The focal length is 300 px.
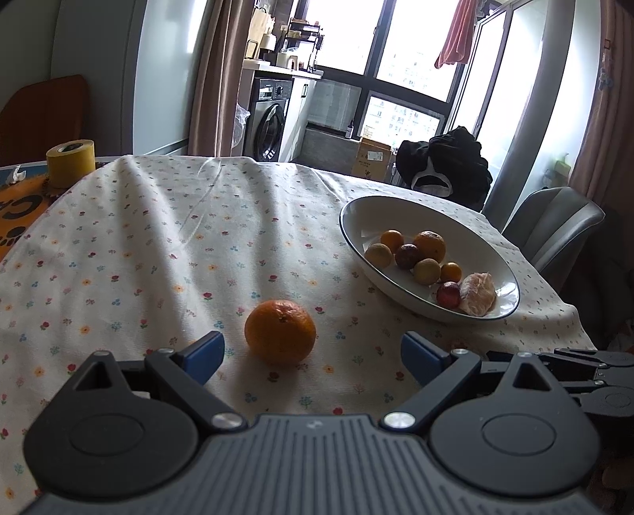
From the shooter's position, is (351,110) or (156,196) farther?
(351,110)

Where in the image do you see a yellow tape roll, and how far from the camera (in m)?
[71, 163], 0.284 m

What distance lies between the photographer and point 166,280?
7.81 inches

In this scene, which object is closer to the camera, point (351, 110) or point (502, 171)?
point (502, 171)

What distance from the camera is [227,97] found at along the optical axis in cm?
106.5

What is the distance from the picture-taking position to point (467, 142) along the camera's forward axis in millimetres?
1088

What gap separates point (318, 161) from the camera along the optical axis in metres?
2.777

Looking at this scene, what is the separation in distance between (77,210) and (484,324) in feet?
1.480

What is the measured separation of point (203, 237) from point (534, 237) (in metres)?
1.258

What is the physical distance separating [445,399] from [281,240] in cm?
23.4

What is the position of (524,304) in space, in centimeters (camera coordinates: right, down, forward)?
(26.8, 5.2, 30.1)

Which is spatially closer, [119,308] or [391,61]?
[119,308]

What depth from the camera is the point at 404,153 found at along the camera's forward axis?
1165 mm

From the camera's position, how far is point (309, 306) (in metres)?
0.229

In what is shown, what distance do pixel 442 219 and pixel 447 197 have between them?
0.920 metres

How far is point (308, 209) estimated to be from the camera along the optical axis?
0.364 metres

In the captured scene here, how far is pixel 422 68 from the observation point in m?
2.124

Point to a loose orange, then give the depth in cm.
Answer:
(280, 331), 16.5 cm

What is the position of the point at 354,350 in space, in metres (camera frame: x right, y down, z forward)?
(0.030, 0.062, 0.203)
